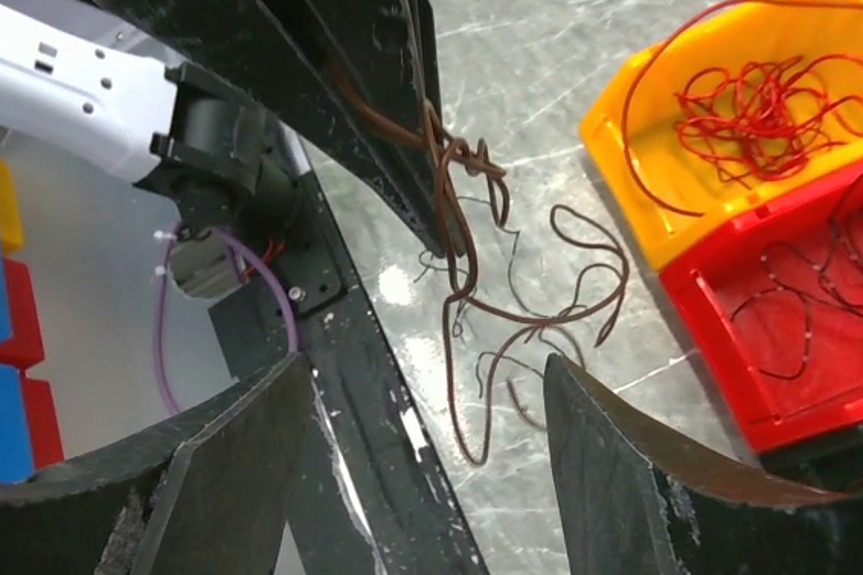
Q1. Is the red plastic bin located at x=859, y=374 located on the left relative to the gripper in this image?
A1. No

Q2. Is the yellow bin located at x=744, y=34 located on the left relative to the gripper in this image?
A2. No

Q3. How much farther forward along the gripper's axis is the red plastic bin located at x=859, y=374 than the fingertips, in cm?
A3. Approx. 11.4cm.

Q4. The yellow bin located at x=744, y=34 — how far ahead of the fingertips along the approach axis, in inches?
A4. I'd say 11.1in.

